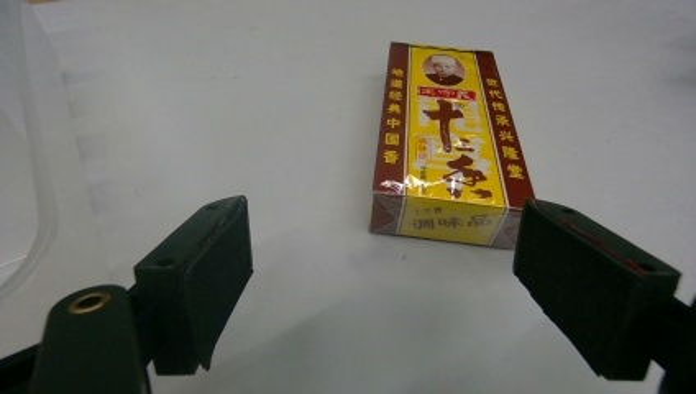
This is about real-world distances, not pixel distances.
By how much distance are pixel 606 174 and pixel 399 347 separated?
136mm

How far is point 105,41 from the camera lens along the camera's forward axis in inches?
9.48

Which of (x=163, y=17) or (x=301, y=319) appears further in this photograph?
(x=163, y=17)

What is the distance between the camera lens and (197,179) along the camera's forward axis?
0.524ft

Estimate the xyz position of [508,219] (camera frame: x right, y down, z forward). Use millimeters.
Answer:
(57, 8, 126)

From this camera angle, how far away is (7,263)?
0.423ft

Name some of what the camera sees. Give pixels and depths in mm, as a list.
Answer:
- box [447,146]: 142 mm

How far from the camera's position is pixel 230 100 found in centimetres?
20.0

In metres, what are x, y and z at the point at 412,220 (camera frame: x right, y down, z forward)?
(0.024, 0.009, 0.133)

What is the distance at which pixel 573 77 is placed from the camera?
230 millimetres

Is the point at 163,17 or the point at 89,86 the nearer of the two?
the point at 89,86

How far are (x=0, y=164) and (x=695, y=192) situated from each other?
1.046 feet

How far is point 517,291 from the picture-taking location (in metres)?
0.129

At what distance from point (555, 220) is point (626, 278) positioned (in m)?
0.020

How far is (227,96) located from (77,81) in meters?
0.090

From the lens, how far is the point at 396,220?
135 mm

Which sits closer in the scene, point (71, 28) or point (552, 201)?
point (552, 201)

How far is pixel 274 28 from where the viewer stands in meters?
0.263
